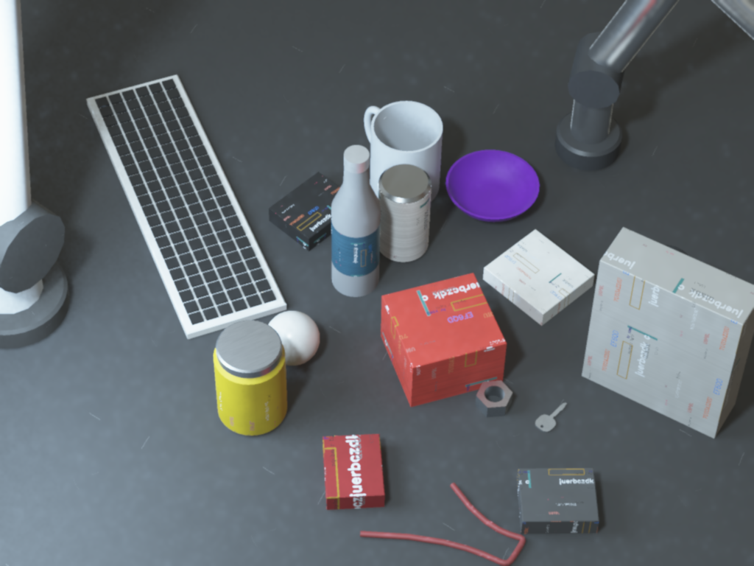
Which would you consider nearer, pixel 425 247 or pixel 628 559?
pixel 628 559

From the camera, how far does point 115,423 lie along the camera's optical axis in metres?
2.39

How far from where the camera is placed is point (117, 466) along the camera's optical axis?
235.5 centimetres

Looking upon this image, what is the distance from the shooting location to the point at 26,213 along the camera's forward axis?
2341mm

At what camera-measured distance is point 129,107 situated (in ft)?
8.87

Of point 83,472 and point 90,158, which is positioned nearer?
point 83,472

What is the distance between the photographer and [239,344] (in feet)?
7.58

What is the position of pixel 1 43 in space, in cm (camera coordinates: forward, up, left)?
(214.7, 25.7, 40.4)

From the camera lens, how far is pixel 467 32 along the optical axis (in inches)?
111.38

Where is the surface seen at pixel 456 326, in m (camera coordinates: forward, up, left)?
(2.393, -0.052, -0.095)

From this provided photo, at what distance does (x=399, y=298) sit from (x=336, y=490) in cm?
25.8

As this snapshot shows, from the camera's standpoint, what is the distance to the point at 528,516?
7.503 feet

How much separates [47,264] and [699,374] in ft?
2.58

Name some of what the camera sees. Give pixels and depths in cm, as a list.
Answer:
- jar (250, 377): 229.6 cm

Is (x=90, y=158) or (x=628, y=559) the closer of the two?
(x=628, y=559)

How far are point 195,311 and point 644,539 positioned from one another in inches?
24.47

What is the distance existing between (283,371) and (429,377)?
17.8cm

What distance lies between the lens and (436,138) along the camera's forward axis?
260.0cm
